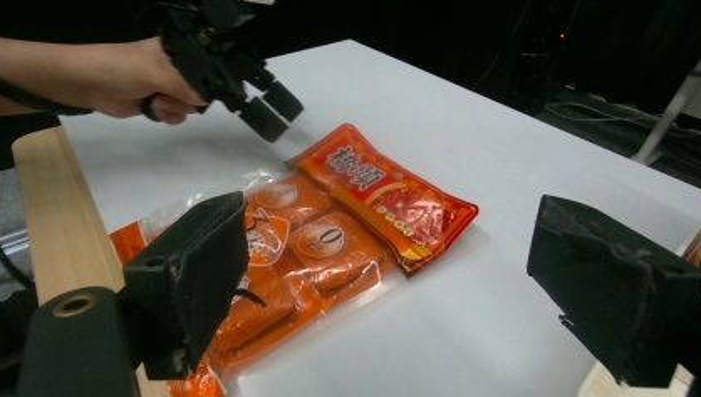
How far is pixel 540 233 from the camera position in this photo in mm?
88

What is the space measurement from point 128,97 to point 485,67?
1.50 metres

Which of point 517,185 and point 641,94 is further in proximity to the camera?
point 641,94

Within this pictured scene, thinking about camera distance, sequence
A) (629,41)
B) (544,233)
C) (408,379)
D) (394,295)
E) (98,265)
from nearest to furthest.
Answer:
(544,233), (408,379), (394,295), (98,265), (629,41)

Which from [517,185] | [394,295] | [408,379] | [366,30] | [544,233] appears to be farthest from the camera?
[366,30]

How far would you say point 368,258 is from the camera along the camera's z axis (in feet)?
0.91

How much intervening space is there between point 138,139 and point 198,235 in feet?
1.40

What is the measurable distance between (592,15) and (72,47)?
7.455 ft

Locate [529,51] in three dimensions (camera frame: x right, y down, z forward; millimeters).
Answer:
(825, -682, 1668)

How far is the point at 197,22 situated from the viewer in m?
0.30

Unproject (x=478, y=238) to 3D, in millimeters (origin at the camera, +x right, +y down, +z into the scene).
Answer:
(113, 35, 319)

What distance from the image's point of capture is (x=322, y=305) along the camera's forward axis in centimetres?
25.5

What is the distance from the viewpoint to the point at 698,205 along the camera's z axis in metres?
0.36

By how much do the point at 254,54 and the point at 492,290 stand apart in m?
0.31

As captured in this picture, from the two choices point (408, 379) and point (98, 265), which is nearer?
point (408, 379)

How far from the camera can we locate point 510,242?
31.6 centimetres

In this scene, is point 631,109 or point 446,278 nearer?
point 446,278

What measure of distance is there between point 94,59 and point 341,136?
23.3 centimetres

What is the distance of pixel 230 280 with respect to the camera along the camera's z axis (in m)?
0.09

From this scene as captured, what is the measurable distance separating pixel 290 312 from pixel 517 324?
158 millimetres

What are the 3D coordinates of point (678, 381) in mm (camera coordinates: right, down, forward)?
(201, 112, 223)

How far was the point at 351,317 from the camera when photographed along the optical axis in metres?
0.26

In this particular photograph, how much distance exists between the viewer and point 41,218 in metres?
0.35
